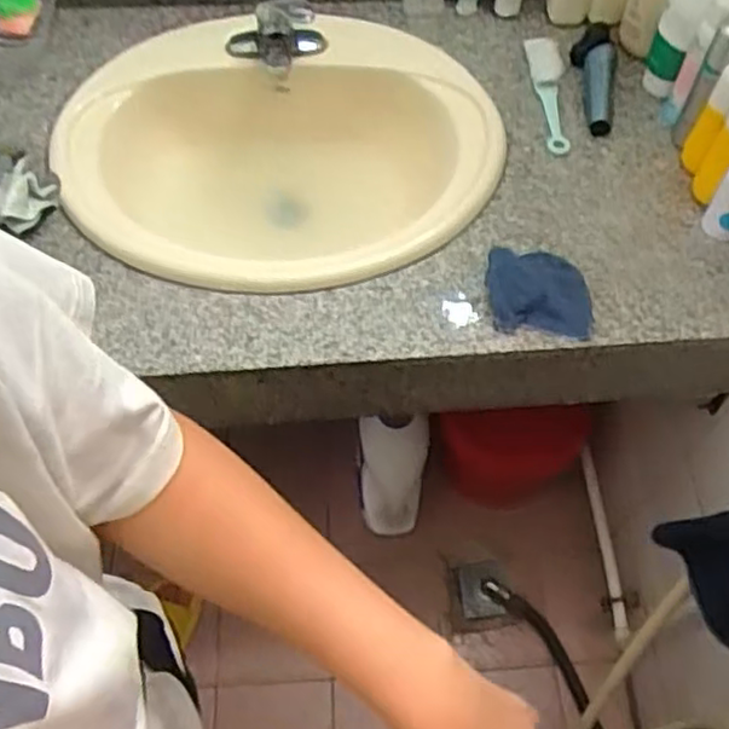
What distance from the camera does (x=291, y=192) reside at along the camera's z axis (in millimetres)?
1092

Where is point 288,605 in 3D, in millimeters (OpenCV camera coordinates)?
(-42, 133, 442)

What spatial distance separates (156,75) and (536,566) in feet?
3.671

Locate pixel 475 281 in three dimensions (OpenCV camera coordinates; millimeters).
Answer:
(124, -93, 880)

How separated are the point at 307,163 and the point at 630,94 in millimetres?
453

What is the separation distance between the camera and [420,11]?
116.6cm

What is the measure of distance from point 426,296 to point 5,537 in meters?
0.627

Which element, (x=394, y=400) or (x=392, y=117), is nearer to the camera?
(x=394, y=400)

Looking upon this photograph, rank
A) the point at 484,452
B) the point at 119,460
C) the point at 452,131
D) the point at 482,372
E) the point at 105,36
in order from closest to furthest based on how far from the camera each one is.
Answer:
the point at 119,460
the point at 482,372
the point at 452,131
the point at 105,36
the point at 484,452

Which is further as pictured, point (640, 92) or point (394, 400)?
point (640, 92)

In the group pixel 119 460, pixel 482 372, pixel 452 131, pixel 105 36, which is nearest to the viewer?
pixel 119 460

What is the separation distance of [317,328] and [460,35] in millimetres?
564

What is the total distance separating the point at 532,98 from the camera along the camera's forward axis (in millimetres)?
1064

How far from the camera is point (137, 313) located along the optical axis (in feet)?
2.829

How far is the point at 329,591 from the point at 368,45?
88.0 cm

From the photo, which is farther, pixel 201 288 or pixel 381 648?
pixel 201 288

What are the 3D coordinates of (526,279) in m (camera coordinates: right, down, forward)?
(0.177, -0.092, 0.861)

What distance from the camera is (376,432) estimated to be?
142.1 cm

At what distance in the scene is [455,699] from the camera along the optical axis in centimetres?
42.1

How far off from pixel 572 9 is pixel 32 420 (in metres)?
1.040

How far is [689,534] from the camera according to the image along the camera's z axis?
0.784m

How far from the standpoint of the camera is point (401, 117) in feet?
3.456

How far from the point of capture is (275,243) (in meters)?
1.120
